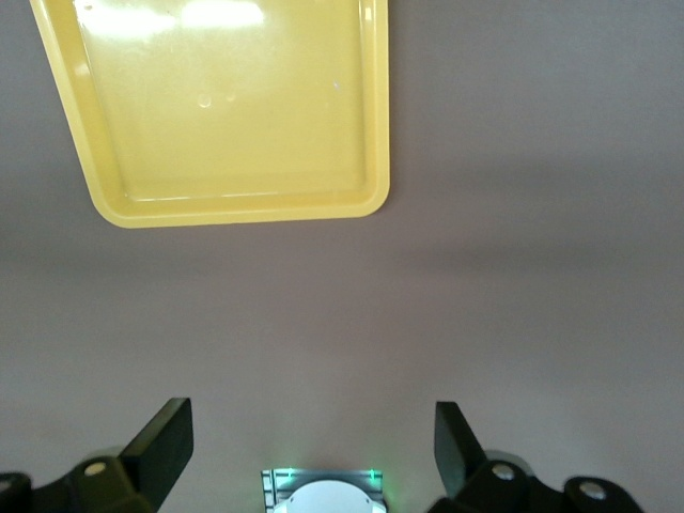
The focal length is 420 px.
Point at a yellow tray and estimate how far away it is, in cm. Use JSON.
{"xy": [247, 207], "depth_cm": 47.1}
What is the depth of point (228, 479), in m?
0.678
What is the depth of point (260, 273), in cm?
52.6
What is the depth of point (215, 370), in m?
0.589
